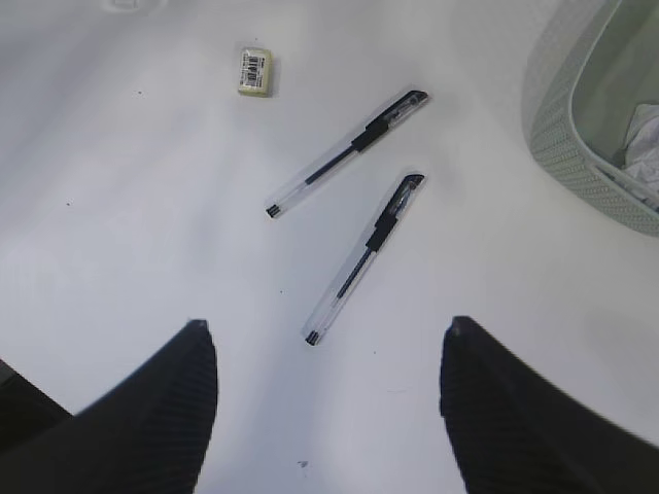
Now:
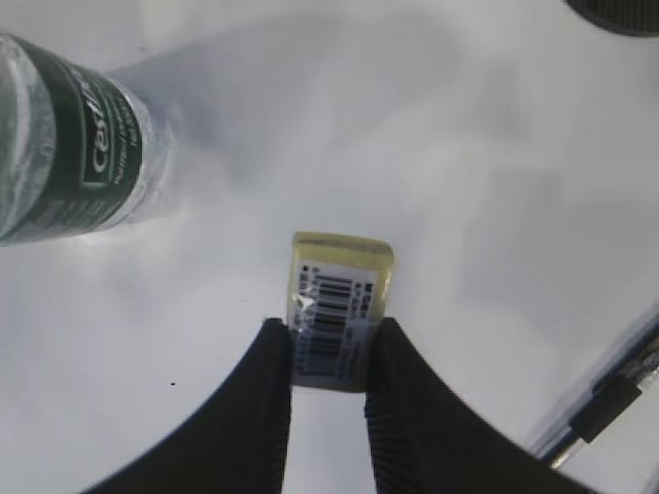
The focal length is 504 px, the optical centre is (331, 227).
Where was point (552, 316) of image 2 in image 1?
[351, 86]
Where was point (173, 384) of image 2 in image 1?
[138, 92]
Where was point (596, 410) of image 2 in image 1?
[365, 133]
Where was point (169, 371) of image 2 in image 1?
[137, 84]
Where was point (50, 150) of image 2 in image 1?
out of view
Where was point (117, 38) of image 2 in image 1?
out of view
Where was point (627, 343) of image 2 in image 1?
[387, 105]
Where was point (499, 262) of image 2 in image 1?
[328, 54]
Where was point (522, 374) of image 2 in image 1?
[331, 115]
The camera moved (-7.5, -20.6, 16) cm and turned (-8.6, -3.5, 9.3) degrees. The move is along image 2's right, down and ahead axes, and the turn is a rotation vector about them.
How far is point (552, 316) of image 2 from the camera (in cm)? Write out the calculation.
Match in image 1: (351, 86)
Lens distortion: small
Corrected for the turn = (351, 86) rotated by (8.6, 3.5, -9.3) degrees = (353, -4)
Shift in y = -4 - 316 = -320 px
Pixels from centre = -4 - 227 = -231 px
Depth = (focal length * move down - pixels from centre * move ahead) / shift = (504 * (-20.6) - (-231) * 16) / (-320) = (-10382.4 - (-3696)) / (-320) = -6686.4 / (-320) = 20.9 cm
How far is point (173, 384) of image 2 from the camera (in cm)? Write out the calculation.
Match in image 1: (138, 92)
Lens distortion: small
Corrected for the turn = (138, 92) rotated by (8.6, 3.5, -9.3) degrees = (138, 44)
Shift in y = 44 - 384 = -340 px
Pixels from centre = 44 - 227 = -183 px
Depth = (focal length * move down - pixels from centre * move ahead) / shift = (504 * (-20.6) - (-183) * 16) / (-340) = (-10382.4 - (-2928)) / (-340) = -7454.4 / (-340) = 21.9 cm
